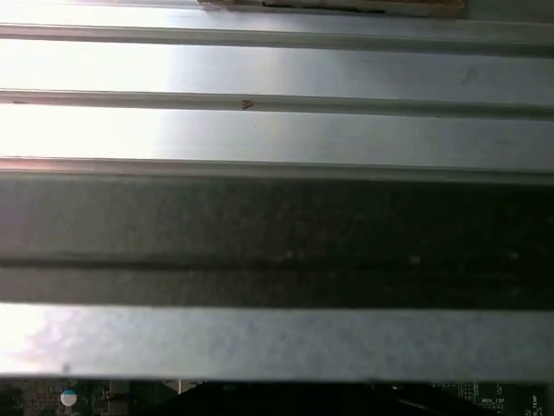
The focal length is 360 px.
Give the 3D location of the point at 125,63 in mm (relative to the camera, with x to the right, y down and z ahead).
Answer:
(-89, -85, 213)

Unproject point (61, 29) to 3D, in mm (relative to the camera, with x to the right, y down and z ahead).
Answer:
(-129, -106, 216)

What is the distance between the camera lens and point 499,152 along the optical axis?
8.34 inches

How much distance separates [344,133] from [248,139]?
0.186 ft

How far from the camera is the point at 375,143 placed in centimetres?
21.2

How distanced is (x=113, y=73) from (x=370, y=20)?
0.157m

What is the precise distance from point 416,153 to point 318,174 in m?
0.059

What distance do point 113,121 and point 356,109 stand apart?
0.469 feet

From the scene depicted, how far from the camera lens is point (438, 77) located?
21.4 cm

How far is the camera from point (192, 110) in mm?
213

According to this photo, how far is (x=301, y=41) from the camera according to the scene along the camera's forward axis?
0.709ft

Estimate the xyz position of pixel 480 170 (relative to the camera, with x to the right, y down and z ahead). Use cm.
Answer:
(12.1, -2.2, 21.1)

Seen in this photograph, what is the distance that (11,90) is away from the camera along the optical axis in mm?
211

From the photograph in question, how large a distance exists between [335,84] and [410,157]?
61mm

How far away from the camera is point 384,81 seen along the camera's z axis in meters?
0.214

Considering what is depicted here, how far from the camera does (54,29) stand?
0.216m

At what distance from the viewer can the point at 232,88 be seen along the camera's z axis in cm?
21.2

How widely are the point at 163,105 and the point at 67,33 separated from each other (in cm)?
7.4
